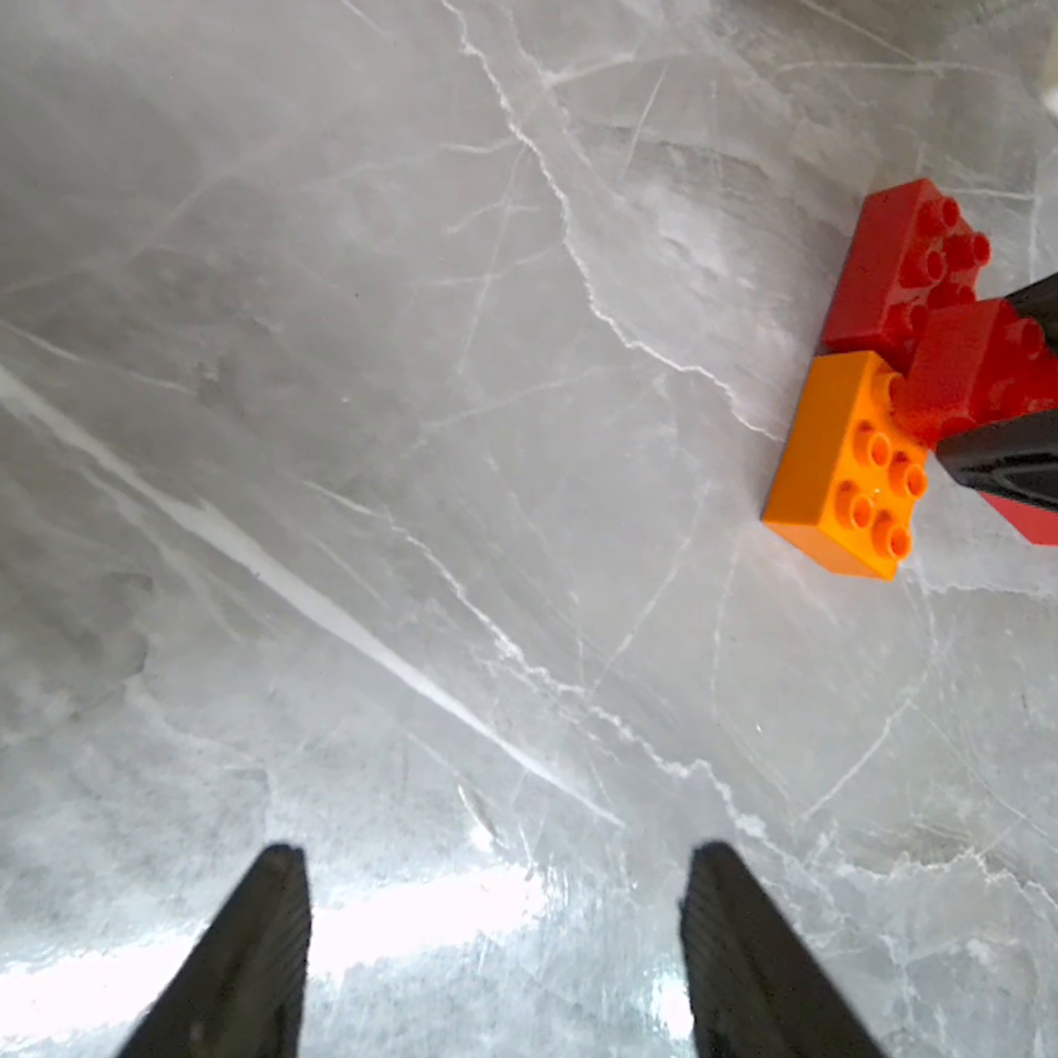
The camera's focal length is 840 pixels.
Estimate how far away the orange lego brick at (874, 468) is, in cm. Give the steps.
Real size ~ 3.9 cm
Edge pixels: (788, 440), (926, 485)
Apparent size = sqrt((926 - 788)**2 + (485 - 440)**2) = 145 px
Distance = focal length * real size / apparent size = 840 * 3.9 / 145 = 22.6 cm
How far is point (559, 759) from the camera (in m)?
0.191
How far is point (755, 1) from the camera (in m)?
0.231
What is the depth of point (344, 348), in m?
0.168
